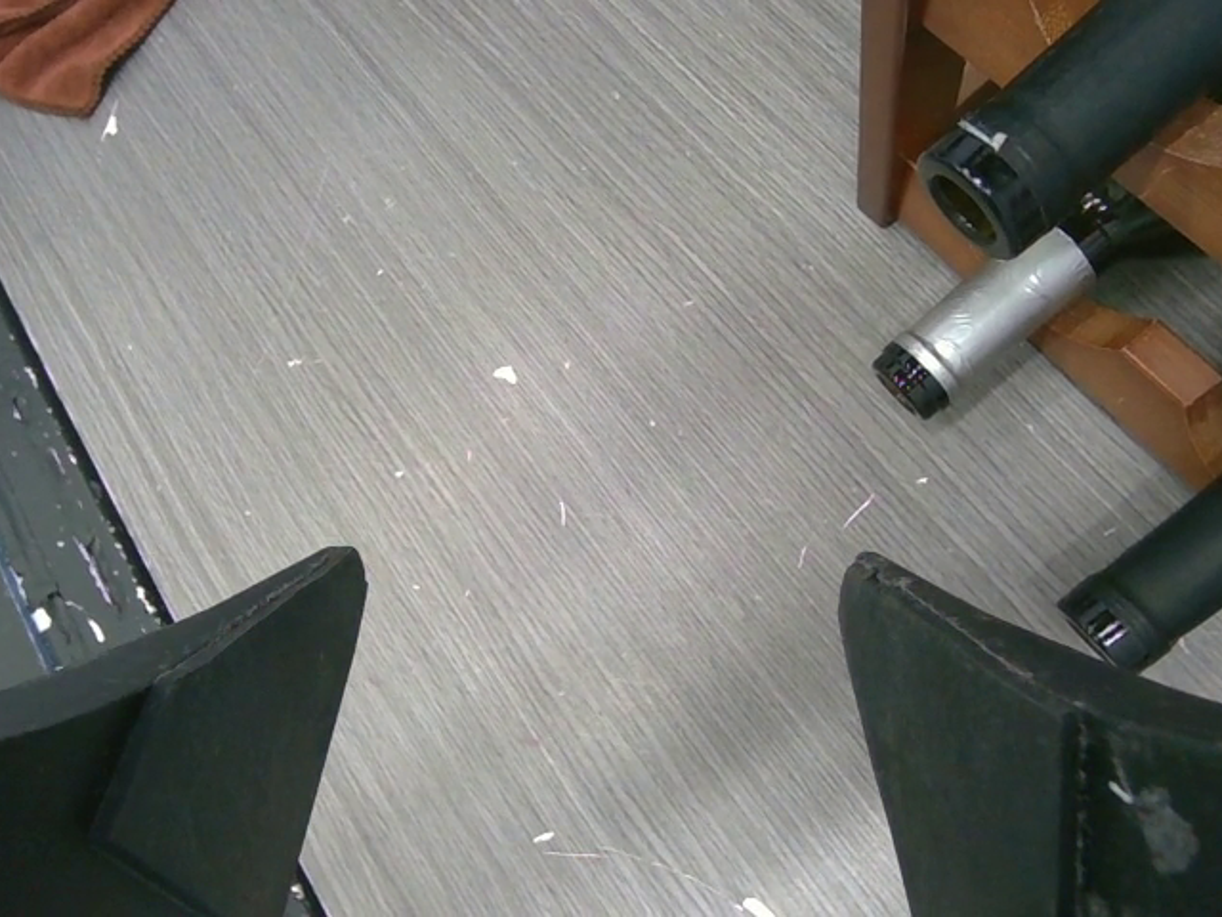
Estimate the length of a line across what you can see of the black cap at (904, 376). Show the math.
Real size ~ 2.6 cm
Edge pixels: (882, 354), (938, 411)
Size in the image = sqrt((938 - 882)**2 + (411 - 354)**2) = 80 px
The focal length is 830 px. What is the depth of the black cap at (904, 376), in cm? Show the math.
Distance from the camera = focal length * real size / size in the image = 830 * 2.6 / 80 = 27.0 cm
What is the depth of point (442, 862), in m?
0.323
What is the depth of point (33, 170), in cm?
44.9
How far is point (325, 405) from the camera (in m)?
0.373
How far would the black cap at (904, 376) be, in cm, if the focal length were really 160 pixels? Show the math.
Distance from the camera = focal length * real size / size in the image = 160 * 2.6 / 80 = 5.2 cm
